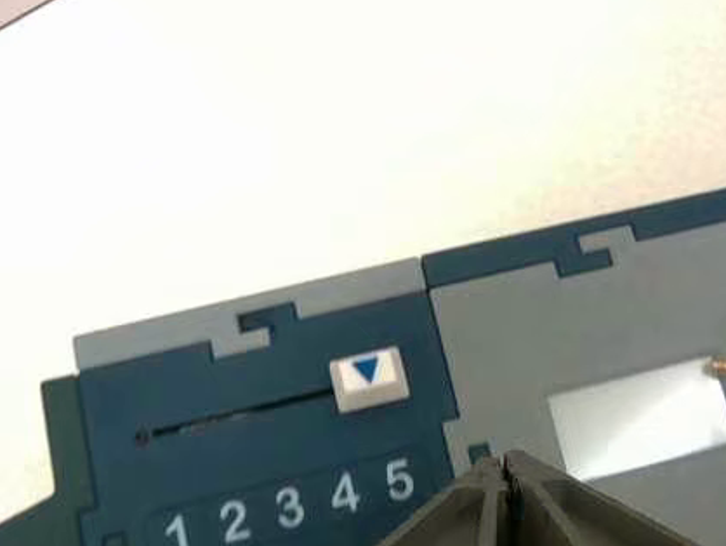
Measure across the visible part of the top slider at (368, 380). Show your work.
True size ≈ 1.8 cm
Edge pixels: (334, 388), (404, 372)
Size in the image = sqrt((404 - 334)^2 + (388 - 372)^2) = 72 px
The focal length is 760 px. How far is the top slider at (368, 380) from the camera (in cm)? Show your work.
Depth = focal length * true size / size in the image = 760 * 1.8 / 72 = 19.0 cm
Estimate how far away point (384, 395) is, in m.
0.197
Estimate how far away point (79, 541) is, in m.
0.195
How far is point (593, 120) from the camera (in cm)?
31.8
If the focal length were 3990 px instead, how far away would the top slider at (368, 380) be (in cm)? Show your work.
Depth = focal length * true size / size in the image = 3990 * 1.8 / 72 = 99.8 cm
